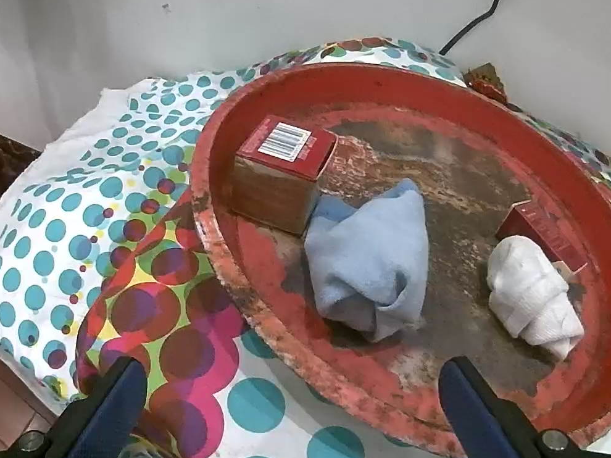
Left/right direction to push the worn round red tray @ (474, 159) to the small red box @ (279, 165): left.
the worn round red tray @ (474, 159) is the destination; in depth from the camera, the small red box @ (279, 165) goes farther
